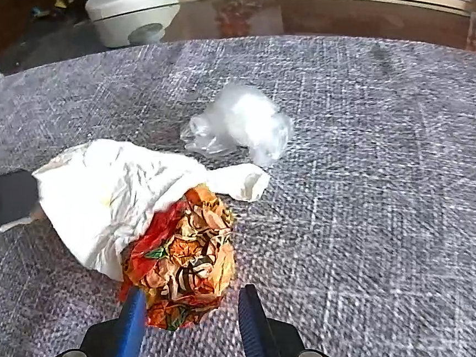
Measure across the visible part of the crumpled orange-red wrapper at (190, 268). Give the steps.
Actual size: about 4.3 cm
Endpoints: (147, 228), (223, 299)
Apparent size = sqrt((223 - 147)^2 + (299 - 228)^2) = 104 px
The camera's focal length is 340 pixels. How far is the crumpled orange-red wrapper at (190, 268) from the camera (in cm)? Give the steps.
Depth = focal length * actual size / apparent size = 340 * 4.3 / 104 = 14.1 cm
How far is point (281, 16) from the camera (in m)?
0.29
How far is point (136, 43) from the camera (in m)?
0.33
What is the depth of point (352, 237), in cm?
15.0
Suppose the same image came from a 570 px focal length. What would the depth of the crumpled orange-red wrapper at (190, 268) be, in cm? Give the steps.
Depth = focal length * actual size / apparent size = 570 * 4.3 / 104 = 23.6 cm
